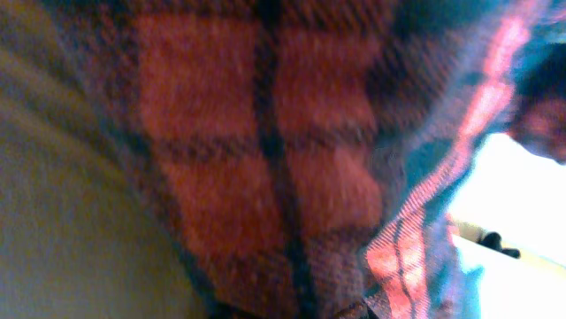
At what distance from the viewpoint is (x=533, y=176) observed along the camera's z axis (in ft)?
1.920

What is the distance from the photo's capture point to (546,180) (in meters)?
0.574
